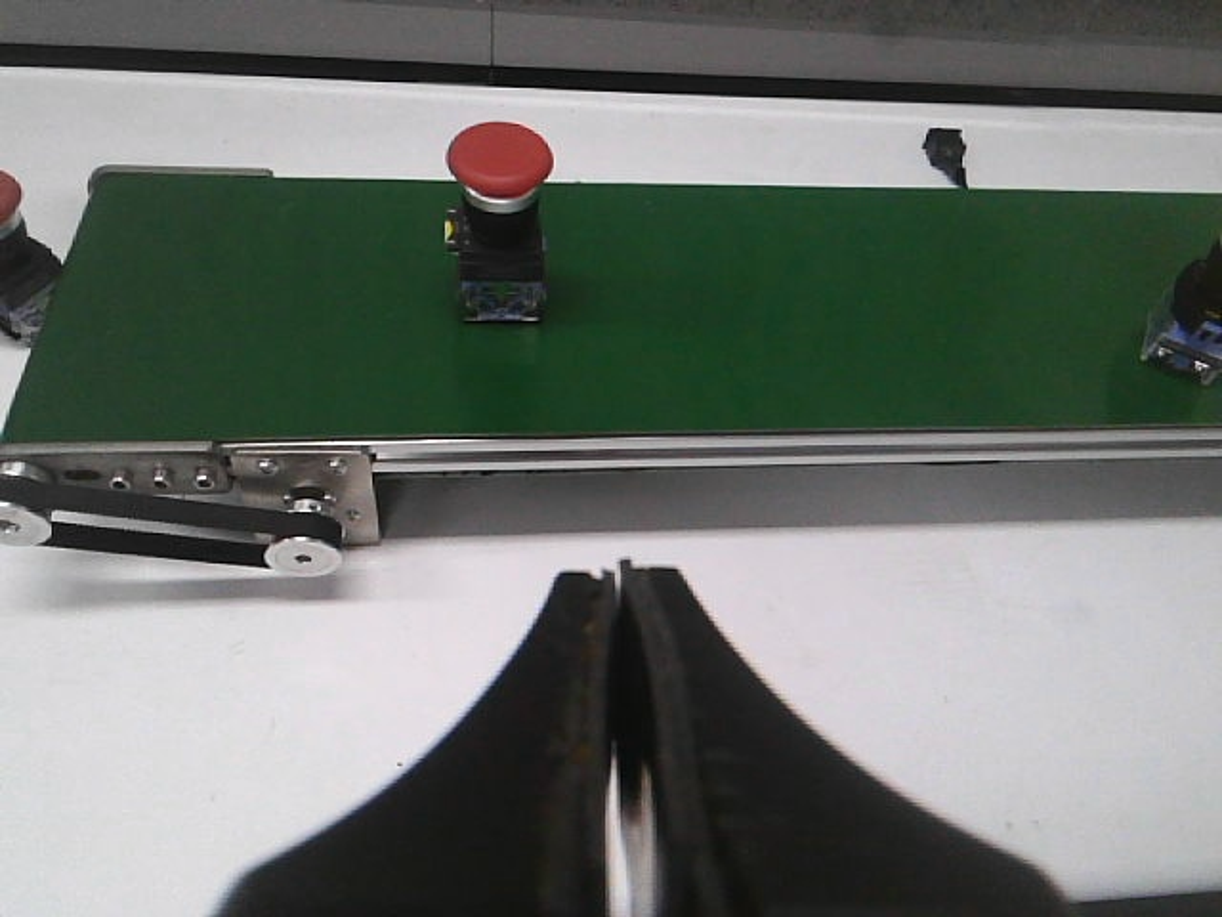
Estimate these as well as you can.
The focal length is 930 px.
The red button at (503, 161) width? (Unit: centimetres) 3.7 cm
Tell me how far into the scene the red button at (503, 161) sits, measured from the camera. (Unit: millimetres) 333 mm
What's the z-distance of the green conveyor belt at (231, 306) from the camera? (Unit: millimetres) 379 mm
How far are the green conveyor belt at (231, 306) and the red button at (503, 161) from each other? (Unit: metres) 0.132 m
